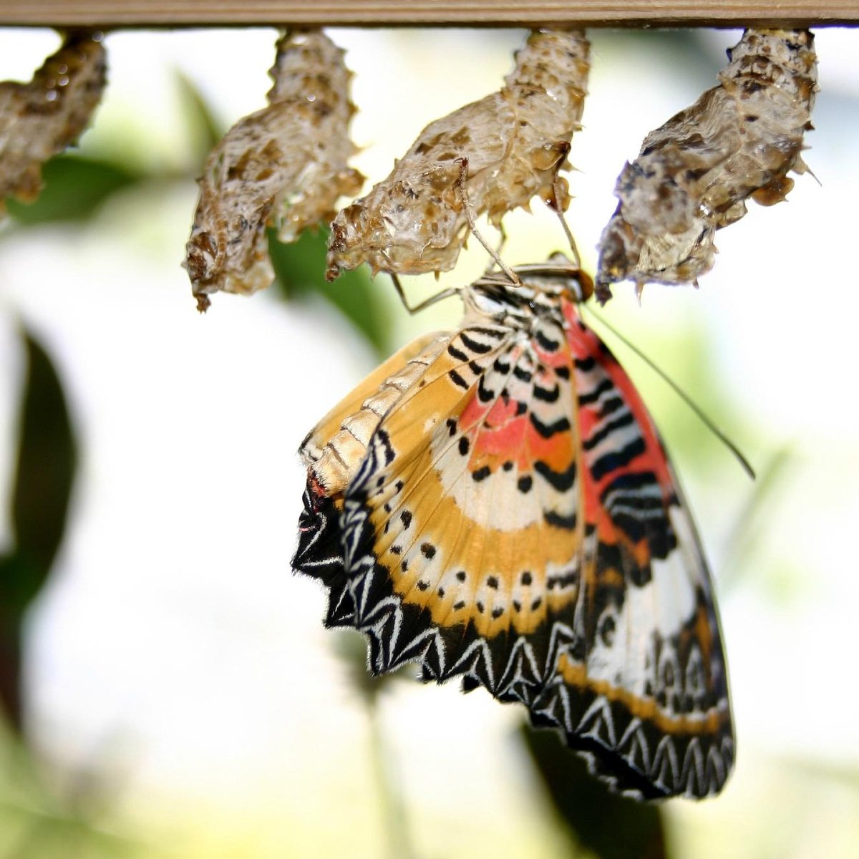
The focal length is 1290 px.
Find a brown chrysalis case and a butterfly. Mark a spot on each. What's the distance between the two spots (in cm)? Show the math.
Brown chrysalis case: pixel (274, 169), depth ≈ 11.0 cm
Butterfly: pixel (525, 534), depth ≈ 11.5 cm
Difference in the image plane ≈ 3.8 cm
Depth difference = 11.5 - 11.0 = 0.5 cm
Straight-line distance = √(difference in the image plane² + depth difference²) = √(3.8² + 0.5²) = 3.8 cm
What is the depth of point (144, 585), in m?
0.165
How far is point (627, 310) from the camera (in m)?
0.155
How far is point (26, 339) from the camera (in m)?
0.160
